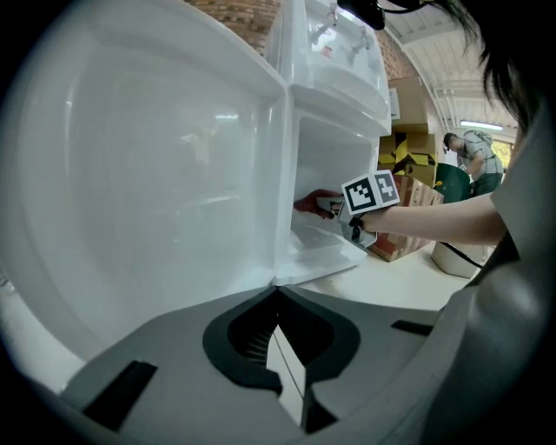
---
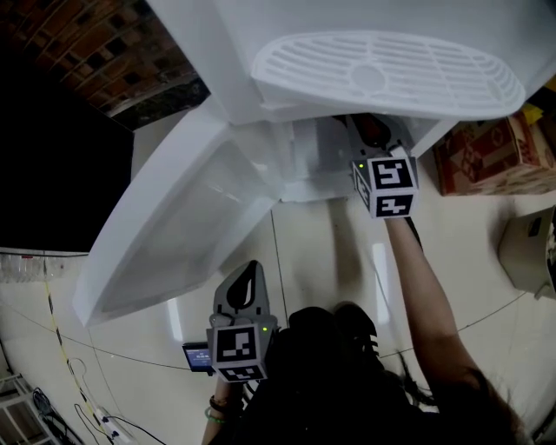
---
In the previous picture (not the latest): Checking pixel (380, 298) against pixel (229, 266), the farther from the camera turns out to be pixel (380, 298).
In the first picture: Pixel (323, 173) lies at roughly 43.3 centimetres from the camera.
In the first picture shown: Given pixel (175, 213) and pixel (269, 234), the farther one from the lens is pixel (269, 234).
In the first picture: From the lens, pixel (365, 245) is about 25.8 centimetres away.
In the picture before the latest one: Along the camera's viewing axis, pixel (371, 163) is 29.1 centimetres out.
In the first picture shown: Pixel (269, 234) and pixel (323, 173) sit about 33.2 centimetres from each other.
